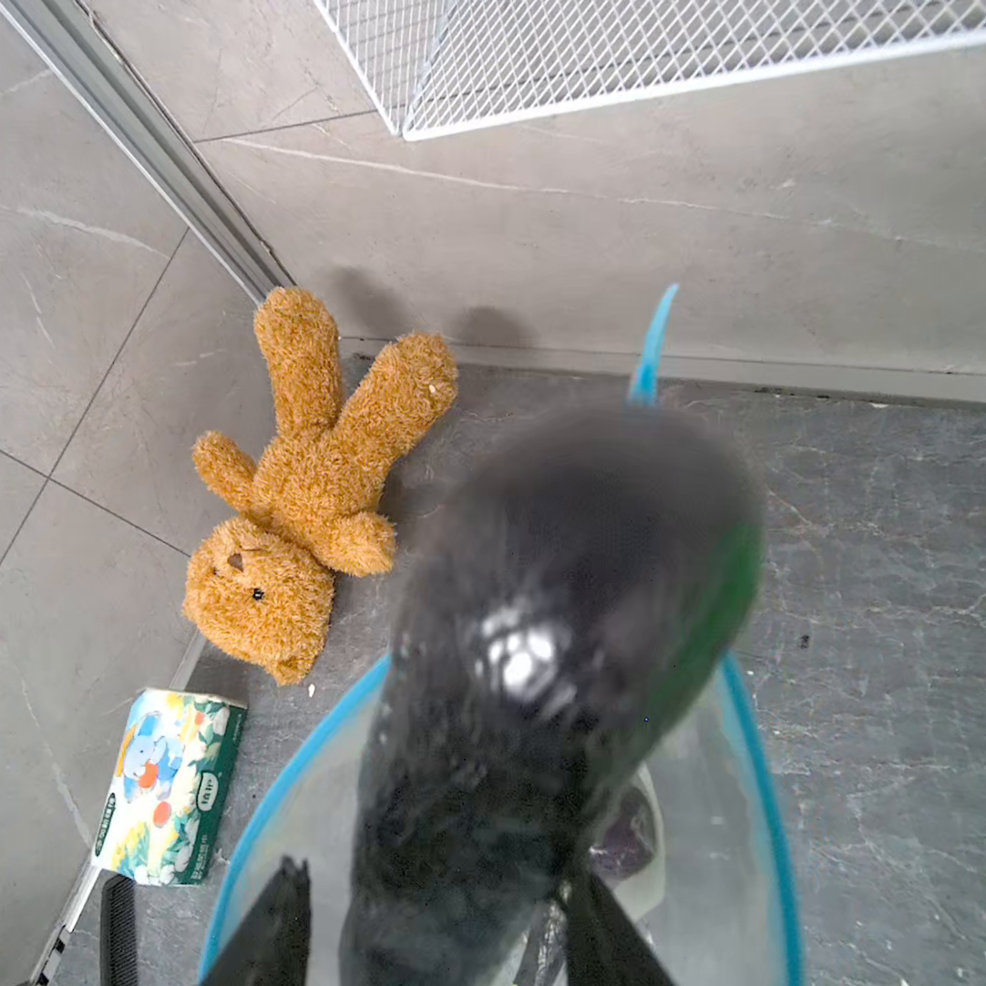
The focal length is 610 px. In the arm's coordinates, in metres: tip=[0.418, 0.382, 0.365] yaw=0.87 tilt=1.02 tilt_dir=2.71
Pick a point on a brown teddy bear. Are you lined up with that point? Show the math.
Brown teddy bear: at (307, 526)
Where the gripper would land if lowered vertically: (673, 903)
Offset right in the image ≈ -0.248 m
Offset up in the image ≈ 0.263 m
Image right, in the arm's axes = (cos(yaw), sin(yaw)) = (cos(0.87), sin(0.87)) = (0.645, 0.764)
Image up, in the arm's axes = (-sin(yaw), cos(yaw)) = (-0.764, 0.645)
Move = offset right × image right + offset up × image up = -0.248 × (0.645, 0.764) + 0.263 × (-0.764, 0.645) = (-0.361, -0.020) m
New position = tip + move = (0.418, 0.382) + (-0.361, -0.020) = (0.057, 0.362) m
Length of the move = √((-0.361)² + (-0.020)²) = 0.362 m
Lined up (within 0.02 m)? 0.362 ≥ 0.02, so no
